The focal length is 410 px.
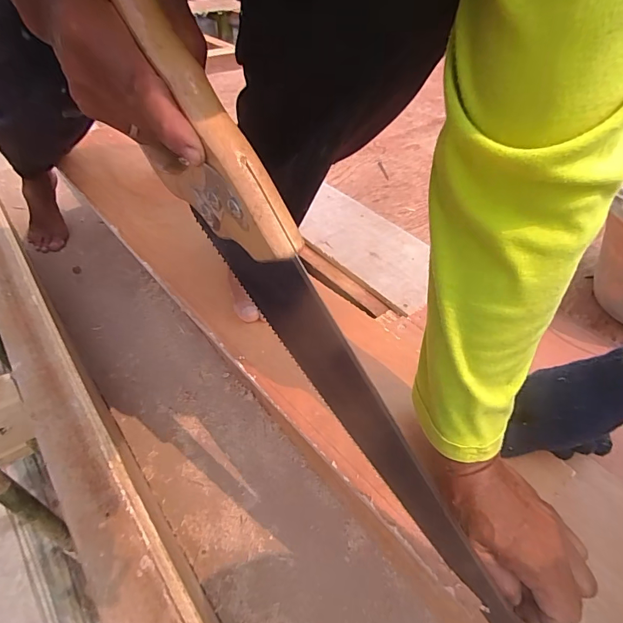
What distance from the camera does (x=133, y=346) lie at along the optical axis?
76.6 cm

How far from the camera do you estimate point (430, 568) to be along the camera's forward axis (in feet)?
1.042

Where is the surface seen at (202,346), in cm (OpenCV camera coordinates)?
(-20.2, 6.8, 75.2)

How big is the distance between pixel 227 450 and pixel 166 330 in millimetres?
295

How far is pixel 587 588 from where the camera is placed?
297 mm

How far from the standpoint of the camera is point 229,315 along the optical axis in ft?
1.708

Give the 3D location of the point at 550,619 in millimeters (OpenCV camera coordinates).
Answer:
(165, 213, 271)

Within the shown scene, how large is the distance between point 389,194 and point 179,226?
38.9 centimetres

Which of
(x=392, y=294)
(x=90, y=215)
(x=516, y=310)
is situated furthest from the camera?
(x=90, y=215)

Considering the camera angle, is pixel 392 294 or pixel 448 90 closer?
pixel 448 90

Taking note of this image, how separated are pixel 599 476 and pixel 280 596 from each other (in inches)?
14.90

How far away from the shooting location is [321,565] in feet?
1.653

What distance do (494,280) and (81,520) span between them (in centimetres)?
40.7

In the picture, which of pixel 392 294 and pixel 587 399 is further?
pixel 392 294

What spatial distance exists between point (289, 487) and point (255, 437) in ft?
0.314

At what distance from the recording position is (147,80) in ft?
0.701

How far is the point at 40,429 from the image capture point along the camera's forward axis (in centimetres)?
42.8

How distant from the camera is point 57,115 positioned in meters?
0.533

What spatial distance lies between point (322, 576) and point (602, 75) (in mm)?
548

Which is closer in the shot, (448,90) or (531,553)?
(448,90)

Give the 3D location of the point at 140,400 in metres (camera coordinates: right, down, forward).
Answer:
(-0.286, 0.151, 0.672)

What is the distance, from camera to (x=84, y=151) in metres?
0.873

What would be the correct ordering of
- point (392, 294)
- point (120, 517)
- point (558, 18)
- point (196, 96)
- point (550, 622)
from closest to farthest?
point (558, 18)
point (196, 96)
point (550, 622)
point (120, 517)
point (392, 294)
